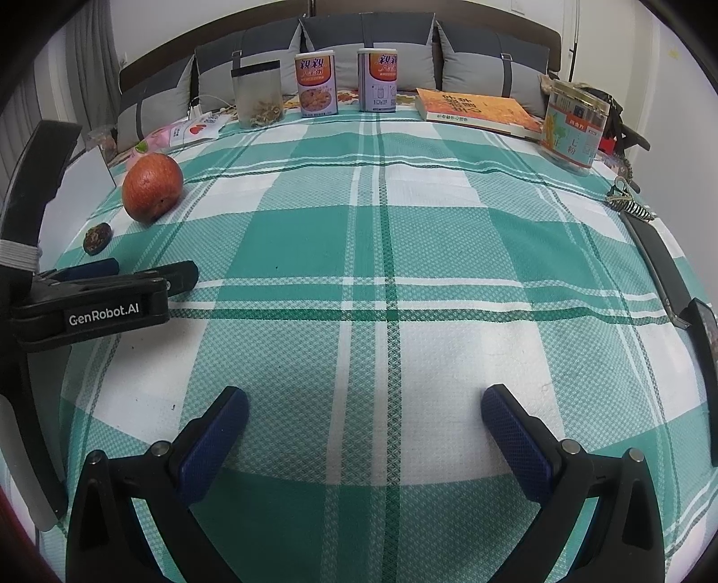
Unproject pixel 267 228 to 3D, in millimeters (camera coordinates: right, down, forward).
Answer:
(-67, -56, 181)

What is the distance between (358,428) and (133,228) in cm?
29.2

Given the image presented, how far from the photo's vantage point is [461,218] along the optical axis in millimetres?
181

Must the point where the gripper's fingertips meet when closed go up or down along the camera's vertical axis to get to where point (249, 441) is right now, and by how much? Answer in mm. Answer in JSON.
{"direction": "down", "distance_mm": 18}

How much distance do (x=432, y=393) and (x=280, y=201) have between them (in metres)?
0.179

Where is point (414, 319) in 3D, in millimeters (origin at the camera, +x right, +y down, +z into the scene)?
(25, 5, 132)

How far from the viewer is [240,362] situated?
121mm

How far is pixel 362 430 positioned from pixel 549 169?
13.98 inches

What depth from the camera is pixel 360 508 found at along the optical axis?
0.083 meters

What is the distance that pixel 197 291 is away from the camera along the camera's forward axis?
149 millimetres

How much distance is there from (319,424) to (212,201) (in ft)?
0.719

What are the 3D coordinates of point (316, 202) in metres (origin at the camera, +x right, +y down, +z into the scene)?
(-0.035, -0.080, 0.197)

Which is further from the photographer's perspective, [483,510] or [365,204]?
[365,204]

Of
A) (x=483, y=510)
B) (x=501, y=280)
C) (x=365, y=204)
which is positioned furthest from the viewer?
(x=365, y=204)

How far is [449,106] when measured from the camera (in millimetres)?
336

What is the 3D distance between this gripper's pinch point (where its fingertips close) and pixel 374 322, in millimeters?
31

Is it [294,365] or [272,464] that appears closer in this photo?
[272,464]

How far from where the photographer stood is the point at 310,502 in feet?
0.276

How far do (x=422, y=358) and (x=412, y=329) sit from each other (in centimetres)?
1.5

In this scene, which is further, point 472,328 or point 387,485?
point 472,328

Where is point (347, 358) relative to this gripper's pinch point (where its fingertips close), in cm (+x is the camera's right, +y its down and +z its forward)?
(-0.8, -1.4, -0.8)

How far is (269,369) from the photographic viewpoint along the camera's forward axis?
0.389 feet

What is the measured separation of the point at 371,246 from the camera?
0.540 ft

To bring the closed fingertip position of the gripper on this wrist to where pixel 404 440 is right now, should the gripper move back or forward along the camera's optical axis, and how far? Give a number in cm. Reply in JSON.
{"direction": "back", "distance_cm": 3.1}

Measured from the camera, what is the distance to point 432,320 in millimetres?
132

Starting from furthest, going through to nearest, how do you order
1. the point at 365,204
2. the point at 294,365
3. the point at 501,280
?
the point at 365,204 > the point at 501,280 > the point at 294,365

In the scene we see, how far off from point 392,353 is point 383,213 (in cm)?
10.8
